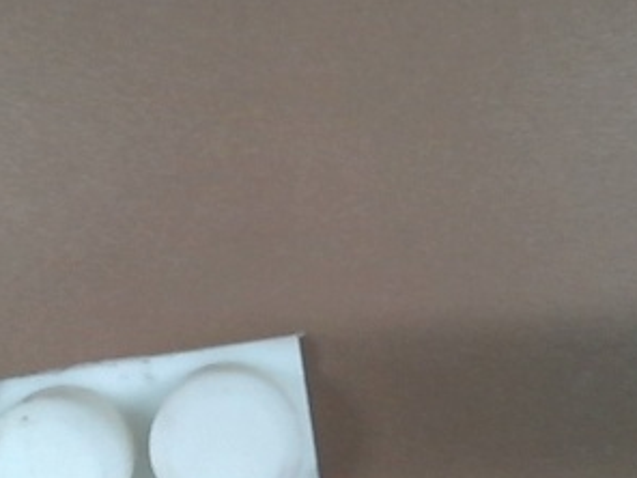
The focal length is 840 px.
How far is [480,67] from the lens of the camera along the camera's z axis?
0.168 m

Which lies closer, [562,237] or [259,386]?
[259,386]

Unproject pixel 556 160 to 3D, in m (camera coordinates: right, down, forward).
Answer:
(0.045, -0.015, 0.168)

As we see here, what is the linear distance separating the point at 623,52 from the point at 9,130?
0.119 metres

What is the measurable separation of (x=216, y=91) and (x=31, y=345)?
0.061 m

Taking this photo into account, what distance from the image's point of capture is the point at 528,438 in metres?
0.166

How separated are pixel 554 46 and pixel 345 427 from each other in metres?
0.083

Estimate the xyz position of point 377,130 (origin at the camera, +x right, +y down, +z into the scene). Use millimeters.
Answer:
(11, -20, 165)

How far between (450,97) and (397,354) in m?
0.050

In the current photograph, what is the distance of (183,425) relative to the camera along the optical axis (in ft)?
0.457

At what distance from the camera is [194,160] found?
0.533ft

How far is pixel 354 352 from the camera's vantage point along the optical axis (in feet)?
0.537

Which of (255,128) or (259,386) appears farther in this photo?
(255,128)

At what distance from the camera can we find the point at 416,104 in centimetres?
16.6

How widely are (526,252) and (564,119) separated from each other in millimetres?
26

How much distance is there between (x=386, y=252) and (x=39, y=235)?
68mm

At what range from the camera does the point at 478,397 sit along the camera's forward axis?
0.165 metres

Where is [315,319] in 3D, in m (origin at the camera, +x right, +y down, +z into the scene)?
(-0.001, 0.016, 0.163)

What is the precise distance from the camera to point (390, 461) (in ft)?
0.536

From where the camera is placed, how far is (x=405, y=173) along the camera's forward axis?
0.166m
